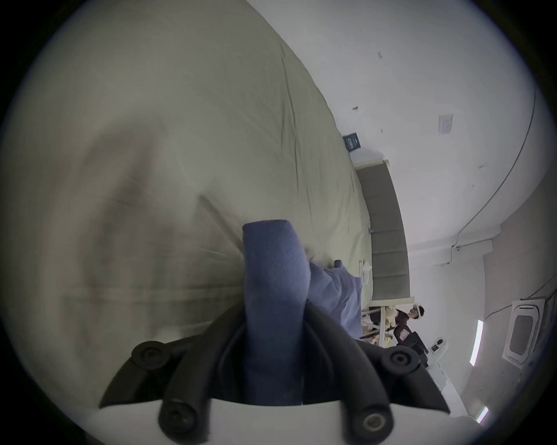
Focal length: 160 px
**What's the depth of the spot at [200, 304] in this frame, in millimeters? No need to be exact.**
Approximately 83 millimetres.

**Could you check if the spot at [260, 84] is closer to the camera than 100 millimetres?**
No.

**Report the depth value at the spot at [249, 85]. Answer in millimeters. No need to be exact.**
Approximately 153 millimetres.

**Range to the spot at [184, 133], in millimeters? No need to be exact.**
Approximately 86 millimetres.

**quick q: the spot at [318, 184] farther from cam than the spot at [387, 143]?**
No.

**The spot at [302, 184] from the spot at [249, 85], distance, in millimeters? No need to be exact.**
Approximately 154 millimetres.

